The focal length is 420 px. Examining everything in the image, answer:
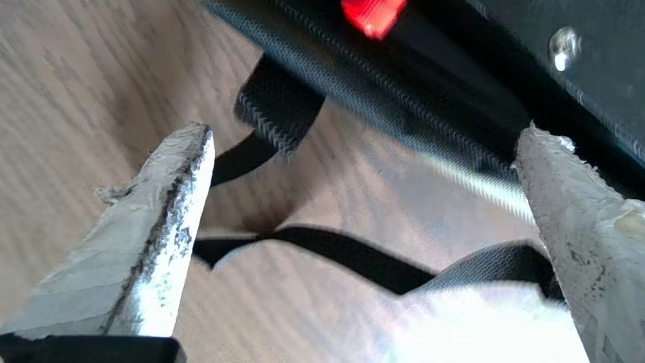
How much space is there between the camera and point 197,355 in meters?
0.364

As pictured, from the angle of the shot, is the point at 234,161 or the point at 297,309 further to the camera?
the point at 297,309

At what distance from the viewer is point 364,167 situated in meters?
0.283

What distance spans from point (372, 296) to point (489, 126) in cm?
23.1

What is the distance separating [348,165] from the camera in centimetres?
28.2

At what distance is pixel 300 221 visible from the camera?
30.2 centimetres

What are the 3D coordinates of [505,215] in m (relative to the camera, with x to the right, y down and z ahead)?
(0.133, 0.024, 0.299)

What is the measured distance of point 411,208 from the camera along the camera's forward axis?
297 millimetres

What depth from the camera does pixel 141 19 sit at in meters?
0.240

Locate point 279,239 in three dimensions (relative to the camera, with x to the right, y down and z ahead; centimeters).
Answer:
(-3.1, 4.2, 30.3)

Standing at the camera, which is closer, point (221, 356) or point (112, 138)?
point (112, 138)

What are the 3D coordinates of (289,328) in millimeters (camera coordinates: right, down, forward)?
(-27, 122, 349)

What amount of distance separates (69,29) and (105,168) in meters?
0.091

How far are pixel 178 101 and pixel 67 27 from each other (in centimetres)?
7.4

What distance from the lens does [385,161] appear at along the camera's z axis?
0.921ft

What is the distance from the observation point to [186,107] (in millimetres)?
264

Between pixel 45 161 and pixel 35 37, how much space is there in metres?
0.082

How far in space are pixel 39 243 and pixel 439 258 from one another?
300 mm

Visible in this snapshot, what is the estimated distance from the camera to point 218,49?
248mm

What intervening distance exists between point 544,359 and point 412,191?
0.216 metres
